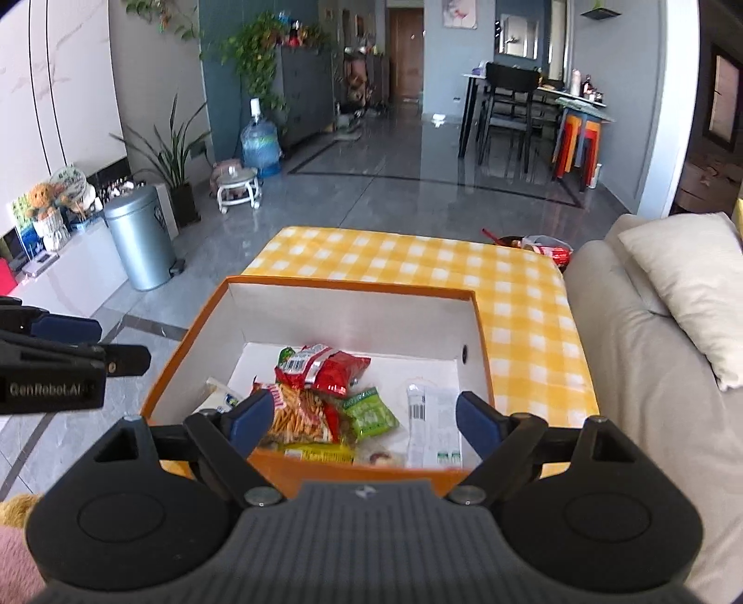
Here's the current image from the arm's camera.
Hey, how wide's the green packet at column 370, row 416? Round it. It's about 4 cm across.
Need depth of the green packet at column 370, row 416 from the camera. Round it. Close to 35 cm.
Report the depth value at the barcode at column 416, row 410. Round it. About 38 cm from the camera.
